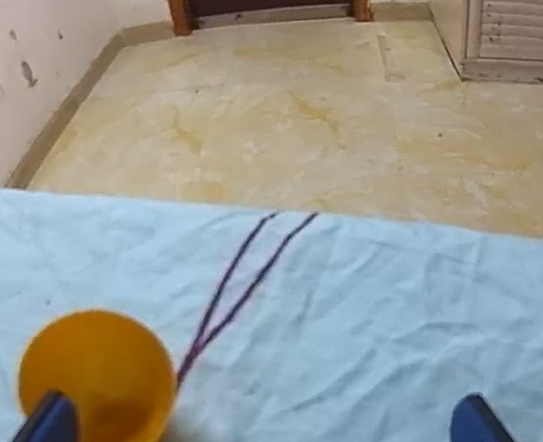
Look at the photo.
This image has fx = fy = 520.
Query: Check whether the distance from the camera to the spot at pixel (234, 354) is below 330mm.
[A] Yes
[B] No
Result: [A]
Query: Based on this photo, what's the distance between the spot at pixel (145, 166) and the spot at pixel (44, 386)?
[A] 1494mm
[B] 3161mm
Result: [A]
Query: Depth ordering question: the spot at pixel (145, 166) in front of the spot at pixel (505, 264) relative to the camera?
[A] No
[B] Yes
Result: [A]
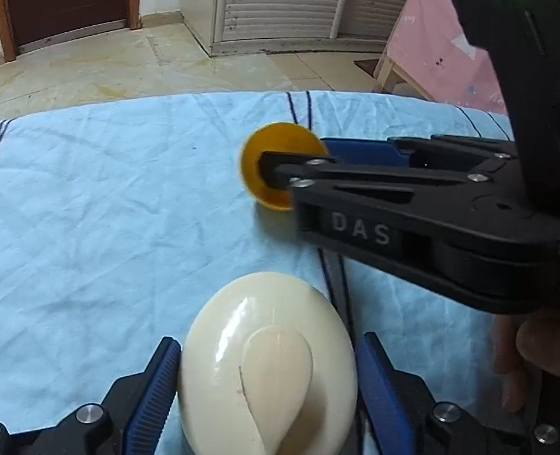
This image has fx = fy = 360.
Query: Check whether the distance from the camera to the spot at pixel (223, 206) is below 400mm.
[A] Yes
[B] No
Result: [A]
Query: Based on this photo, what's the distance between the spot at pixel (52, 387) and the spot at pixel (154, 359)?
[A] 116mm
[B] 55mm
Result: [B]
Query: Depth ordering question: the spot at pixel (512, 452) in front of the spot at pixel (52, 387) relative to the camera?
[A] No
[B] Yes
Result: [B]
